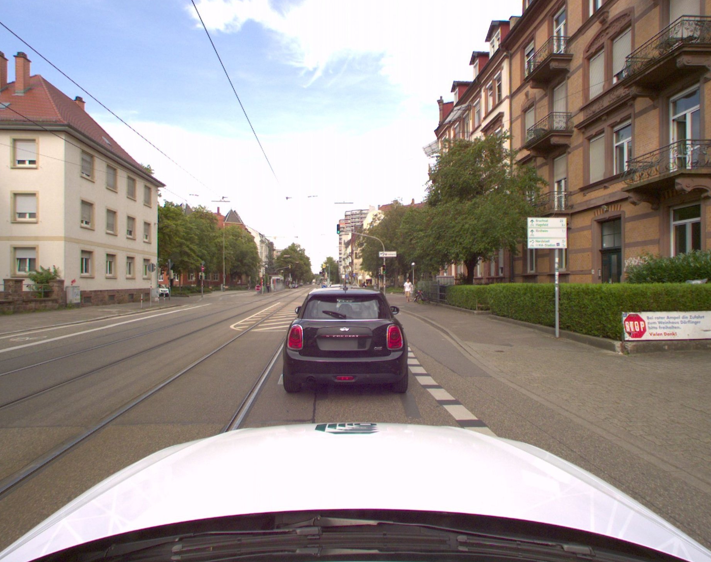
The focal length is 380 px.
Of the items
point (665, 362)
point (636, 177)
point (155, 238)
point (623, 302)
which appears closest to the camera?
point (665, 362)

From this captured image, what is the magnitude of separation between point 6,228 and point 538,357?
26604mm

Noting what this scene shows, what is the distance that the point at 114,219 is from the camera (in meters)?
25.8

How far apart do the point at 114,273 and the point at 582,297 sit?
2796 cm

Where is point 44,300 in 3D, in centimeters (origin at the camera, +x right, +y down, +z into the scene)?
(-1628, 103, 1901)

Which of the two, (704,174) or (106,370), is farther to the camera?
(704,174)

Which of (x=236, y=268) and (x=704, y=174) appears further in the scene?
(x=236, y=268)

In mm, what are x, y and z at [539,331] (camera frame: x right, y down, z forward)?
(4955, 1359, 10381)

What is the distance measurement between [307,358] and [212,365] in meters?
3.01

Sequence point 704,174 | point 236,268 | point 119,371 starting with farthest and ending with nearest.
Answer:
point 236,268
point 704,174
point 119,371

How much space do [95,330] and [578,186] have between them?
20.3 m

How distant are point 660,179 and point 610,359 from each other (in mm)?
8379

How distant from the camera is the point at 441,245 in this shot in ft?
58.9

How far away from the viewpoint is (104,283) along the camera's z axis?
24380mm

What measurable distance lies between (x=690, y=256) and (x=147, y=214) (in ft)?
110

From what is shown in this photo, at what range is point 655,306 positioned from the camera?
25.7 ft

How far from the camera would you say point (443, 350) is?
332 inches

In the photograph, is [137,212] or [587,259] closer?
[587,259]

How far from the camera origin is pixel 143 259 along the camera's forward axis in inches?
1189

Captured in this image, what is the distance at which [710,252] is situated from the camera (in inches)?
448

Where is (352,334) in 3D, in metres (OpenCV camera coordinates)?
(-0.05, 0.67, 4.79)

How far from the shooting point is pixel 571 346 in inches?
334

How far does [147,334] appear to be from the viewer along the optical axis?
11.2 meters
